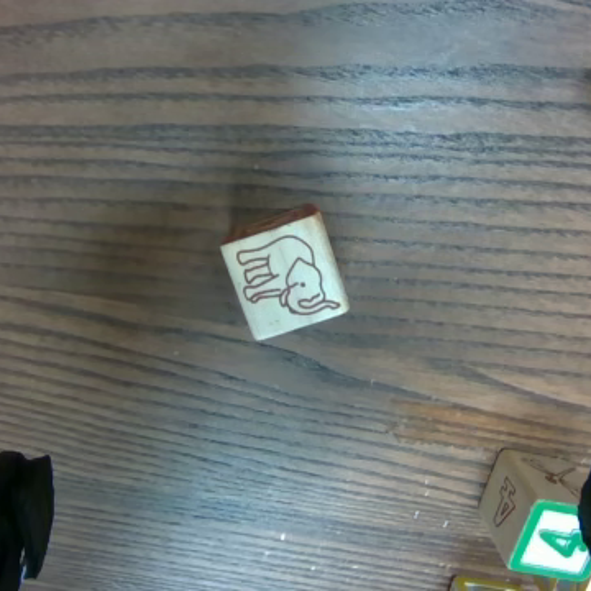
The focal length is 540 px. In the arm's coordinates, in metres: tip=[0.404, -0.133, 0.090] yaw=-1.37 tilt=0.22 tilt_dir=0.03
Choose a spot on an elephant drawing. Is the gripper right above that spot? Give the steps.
Elephant drawing: pixel (281, 279)
Where the gripper would land: (283, 327)
Error right in the image ≈ -0.001 m
Error up in the image ≈ 0.024 m
Image right, in the arm's axes = (cos(yaw), sin(yaw)) = (cos(-1.37), sin(-1.37)) = (0.199, -0.980)
Image up, in the arm's axes = (-sin(yaw), cos(yaw)) = (0.980, 0.199)
Move = error right × image right + error up × image up = -0.001 × (0.199, -0.980) + 0.024 × (0.980, 0.199) = (0.023, 0.006) m
Target = tip + move = (0.404, -0.133) + (0.023, 0.006) = (0.427, -0.127) m
Distance to move = √(0.023² + 0.006²) = 0.024 m
Lined up (within 0.02 m)? 0.024 ≥ 0.02, so no
